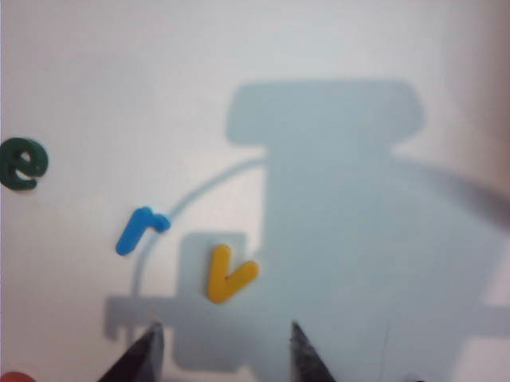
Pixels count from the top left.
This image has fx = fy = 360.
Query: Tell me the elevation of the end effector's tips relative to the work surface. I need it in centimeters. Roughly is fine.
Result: Approx. 6 centimeters
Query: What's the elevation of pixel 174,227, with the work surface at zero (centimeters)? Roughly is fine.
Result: Approx. 0 centimeters
